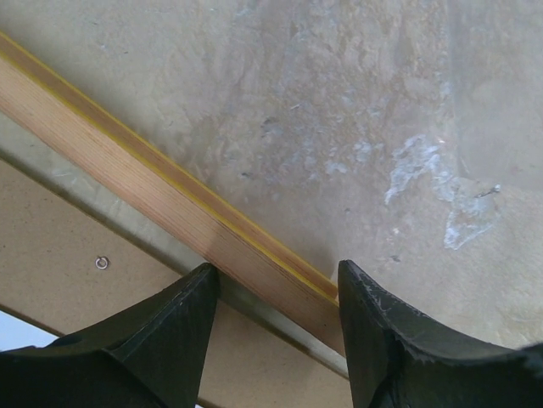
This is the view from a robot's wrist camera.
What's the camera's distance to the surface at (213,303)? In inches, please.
~5.4 in
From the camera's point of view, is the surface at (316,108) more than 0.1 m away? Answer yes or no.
yes
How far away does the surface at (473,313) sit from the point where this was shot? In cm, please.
~16.4 cm
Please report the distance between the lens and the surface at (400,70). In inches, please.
~6.0 in
